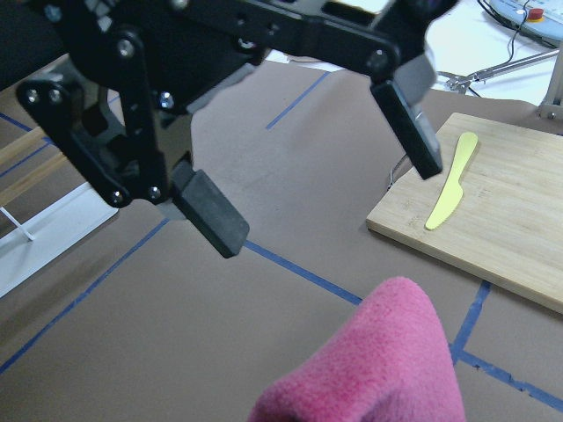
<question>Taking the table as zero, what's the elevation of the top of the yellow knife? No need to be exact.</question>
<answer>0.02 metres</answer>
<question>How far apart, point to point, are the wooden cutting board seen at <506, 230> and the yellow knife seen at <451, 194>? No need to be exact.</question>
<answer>0.07 metres</answer>
